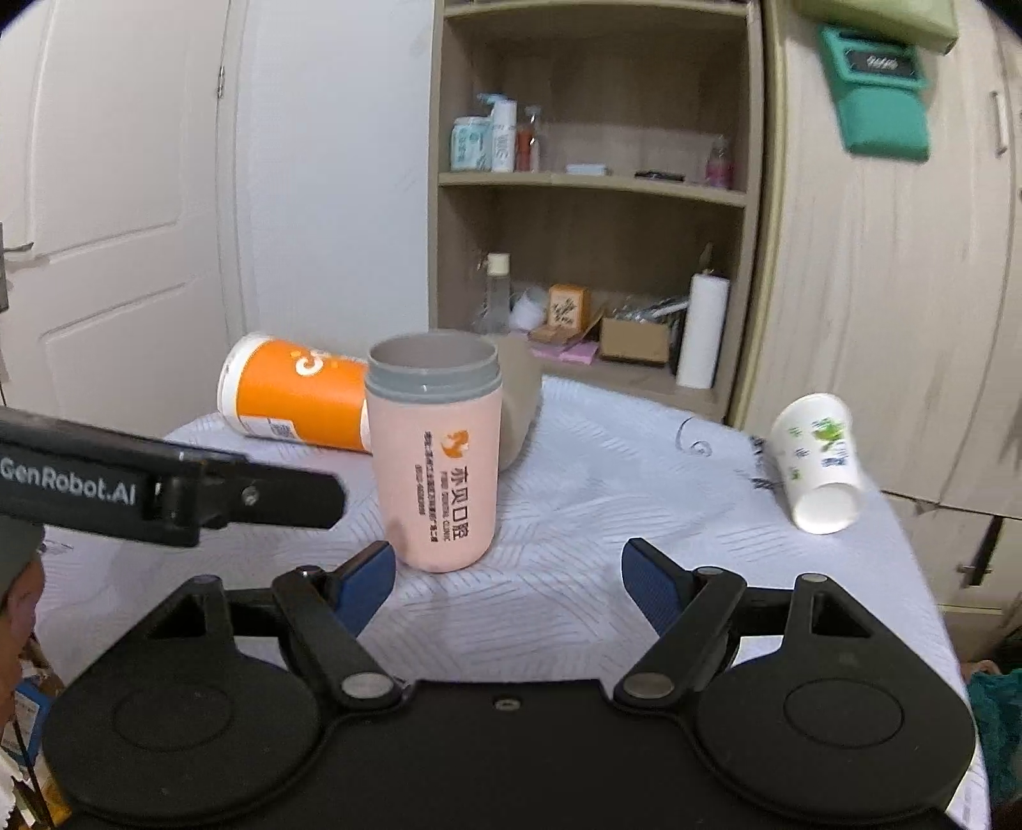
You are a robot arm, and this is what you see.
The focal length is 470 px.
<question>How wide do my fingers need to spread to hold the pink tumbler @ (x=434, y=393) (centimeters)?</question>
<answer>5.8 cm</answer>
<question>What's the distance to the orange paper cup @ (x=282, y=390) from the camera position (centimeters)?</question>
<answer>31.6 cm</answer>
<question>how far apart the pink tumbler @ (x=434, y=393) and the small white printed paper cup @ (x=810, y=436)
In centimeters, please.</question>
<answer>25.5 cm</answer>
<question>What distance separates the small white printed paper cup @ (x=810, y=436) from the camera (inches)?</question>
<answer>10.9 in</answer>
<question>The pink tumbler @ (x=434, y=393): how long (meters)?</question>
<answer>0.119 m</answer>
